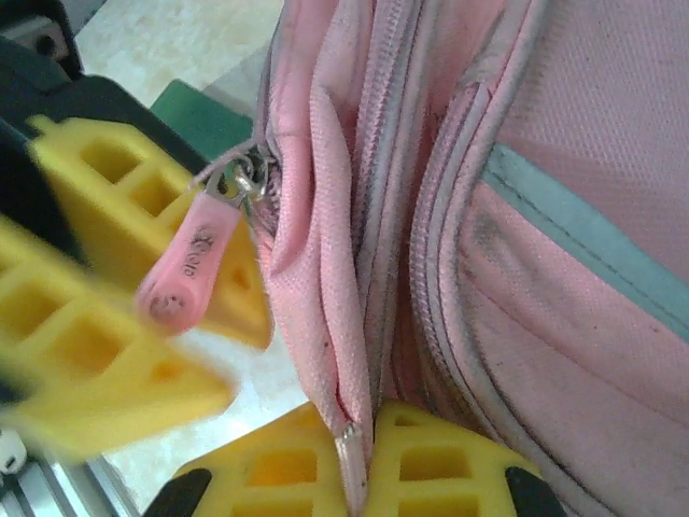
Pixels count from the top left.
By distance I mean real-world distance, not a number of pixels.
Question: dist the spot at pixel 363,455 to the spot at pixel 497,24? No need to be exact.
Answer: ~9 centimeters

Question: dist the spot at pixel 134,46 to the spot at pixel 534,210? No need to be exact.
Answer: ~50 centimeters

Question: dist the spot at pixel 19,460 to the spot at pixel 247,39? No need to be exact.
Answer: ~42 centimeters

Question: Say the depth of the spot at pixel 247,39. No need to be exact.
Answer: ~40 centimeters

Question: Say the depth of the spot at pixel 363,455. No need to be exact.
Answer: ~7 centimeters

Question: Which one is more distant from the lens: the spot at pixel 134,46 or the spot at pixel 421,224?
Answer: The spot at pixel 134,46

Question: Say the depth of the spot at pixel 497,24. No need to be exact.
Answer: ~9 centimeters

